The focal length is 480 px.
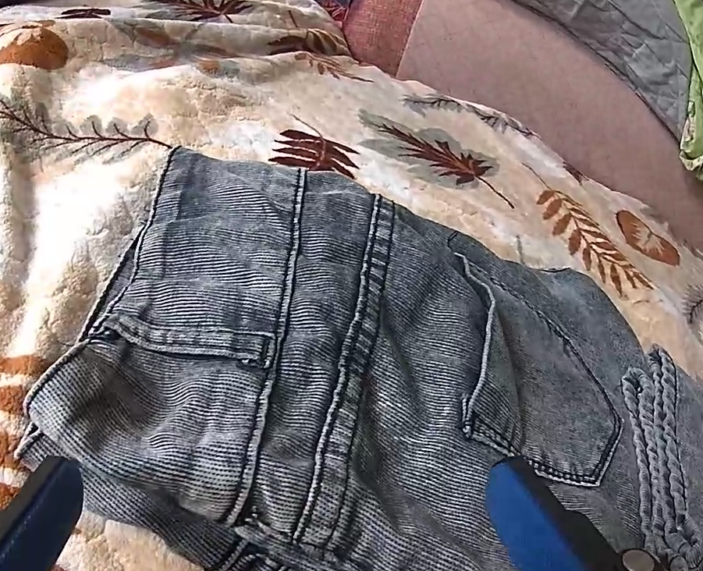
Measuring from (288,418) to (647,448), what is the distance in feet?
0.736

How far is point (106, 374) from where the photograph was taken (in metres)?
0.128

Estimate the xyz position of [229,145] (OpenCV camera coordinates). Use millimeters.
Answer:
(-80, -96, 306)

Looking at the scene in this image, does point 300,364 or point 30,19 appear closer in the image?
point 300,364

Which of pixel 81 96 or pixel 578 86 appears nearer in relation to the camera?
pixel 81 96

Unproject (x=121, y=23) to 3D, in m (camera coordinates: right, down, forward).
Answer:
(-0.200, -0.247, 0.356)

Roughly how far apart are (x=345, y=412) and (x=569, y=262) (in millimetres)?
308

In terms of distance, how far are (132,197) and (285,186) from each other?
0.281 ft

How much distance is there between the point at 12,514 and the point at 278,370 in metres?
0.097

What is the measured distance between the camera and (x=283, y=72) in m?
0.441

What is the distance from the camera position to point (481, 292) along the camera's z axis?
8.23 inches

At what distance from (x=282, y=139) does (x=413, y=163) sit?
0.115 meters

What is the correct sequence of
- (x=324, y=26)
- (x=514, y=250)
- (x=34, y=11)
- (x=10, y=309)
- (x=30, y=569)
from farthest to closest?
(x=324, y=26)
(x=34, y=11)
(x=514, y=250)
(x=10, y=309)
(x=30, y=569)

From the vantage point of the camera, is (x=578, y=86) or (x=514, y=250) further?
(x=578, y=86)

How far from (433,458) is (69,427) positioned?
4.60 inches

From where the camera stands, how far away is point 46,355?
0.482ft

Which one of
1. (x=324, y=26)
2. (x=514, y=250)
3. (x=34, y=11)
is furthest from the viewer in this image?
(x=324, y=26)

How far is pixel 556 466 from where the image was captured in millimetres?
192

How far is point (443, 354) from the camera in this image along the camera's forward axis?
0.185 metres

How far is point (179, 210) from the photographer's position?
0.661 feet

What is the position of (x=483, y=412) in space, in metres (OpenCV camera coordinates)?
(0.051, 0.046, 0.171)

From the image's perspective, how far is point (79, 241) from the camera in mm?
191

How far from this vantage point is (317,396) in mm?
150
